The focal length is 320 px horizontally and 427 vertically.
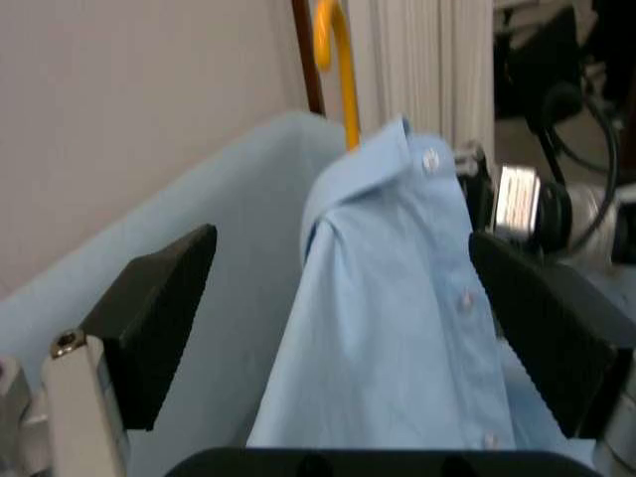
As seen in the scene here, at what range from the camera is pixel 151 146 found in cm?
61.7

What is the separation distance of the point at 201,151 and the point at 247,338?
1.057 feet

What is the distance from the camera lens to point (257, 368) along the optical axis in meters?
0.69

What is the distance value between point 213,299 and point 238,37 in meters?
0.47

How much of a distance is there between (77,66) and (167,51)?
0.530 ft

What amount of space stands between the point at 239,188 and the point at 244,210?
1.37 inches

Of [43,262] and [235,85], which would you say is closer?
[43,262]

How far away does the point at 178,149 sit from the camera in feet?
2.18

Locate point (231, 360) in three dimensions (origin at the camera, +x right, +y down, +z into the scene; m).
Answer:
(-0.166, 0.178, 0.637)

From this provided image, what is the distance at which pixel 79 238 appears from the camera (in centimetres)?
53.7

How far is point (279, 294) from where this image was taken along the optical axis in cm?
74.2

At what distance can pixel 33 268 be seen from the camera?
0.49m

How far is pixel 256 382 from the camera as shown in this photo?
695mm

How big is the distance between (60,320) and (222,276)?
25.1 centimetres

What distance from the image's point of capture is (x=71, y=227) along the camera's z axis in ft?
1.72

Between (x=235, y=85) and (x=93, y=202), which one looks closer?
(x=93, y=202)

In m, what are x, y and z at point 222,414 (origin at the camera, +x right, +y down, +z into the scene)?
(-0.180, 0.254, 0.624)

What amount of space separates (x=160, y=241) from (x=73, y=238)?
0.456 feet

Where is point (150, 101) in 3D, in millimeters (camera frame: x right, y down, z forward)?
(-310, -196, 606)

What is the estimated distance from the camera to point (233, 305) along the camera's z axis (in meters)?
0.64
